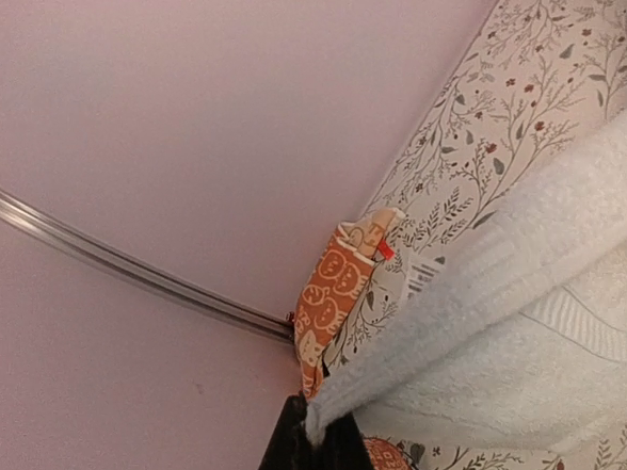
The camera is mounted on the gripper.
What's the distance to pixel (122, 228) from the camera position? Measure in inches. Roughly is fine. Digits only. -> 20
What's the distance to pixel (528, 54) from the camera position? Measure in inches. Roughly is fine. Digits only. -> 17
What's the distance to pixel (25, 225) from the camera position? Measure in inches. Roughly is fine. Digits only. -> 17
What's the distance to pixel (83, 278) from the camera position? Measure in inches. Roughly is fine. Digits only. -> 18
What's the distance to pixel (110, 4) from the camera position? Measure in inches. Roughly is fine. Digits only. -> 15
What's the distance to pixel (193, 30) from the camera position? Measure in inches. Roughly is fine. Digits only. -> 17
